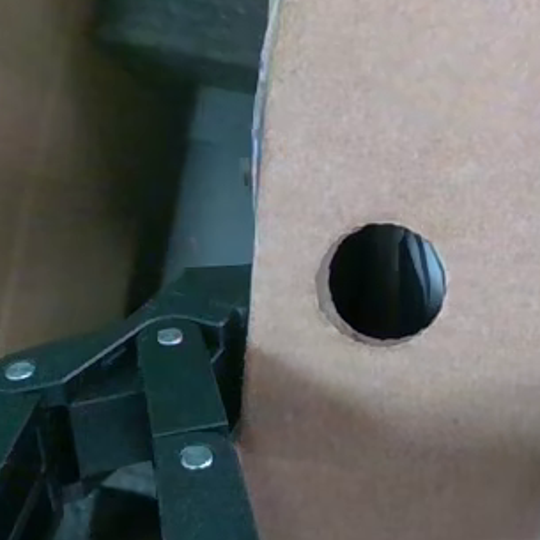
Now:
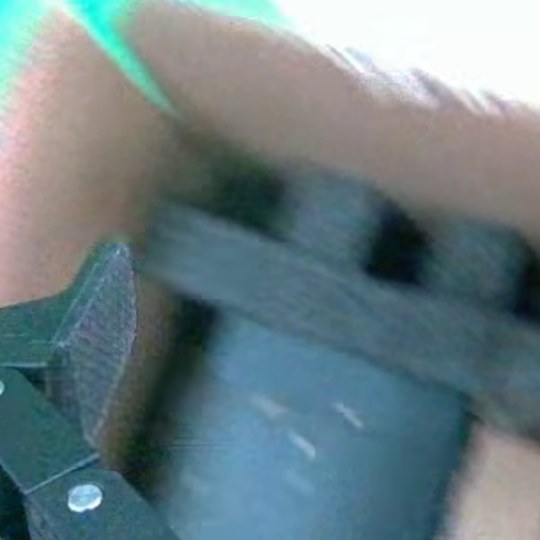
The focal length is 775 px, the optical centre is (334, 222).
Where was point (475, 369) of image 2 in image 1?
hidden
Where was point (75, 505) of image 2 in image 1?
on the gripper
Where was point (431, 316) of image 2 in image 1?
hidden
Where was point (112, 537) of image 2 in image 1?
on the gripper
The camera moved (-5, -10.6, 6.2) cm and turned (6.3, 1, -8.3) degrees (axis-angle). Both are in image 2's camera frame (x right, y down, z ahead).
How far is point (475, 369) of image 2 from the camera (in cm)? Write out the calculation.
Match in image 1: hidden, so can't triangulate
Depth by eye ≈ 37.2 cm
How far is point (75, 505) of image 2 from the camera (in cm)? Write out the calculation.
Match in image 1: it moves with the camera, so can't triangulate
Depth by eye ≈ 8.2 cm
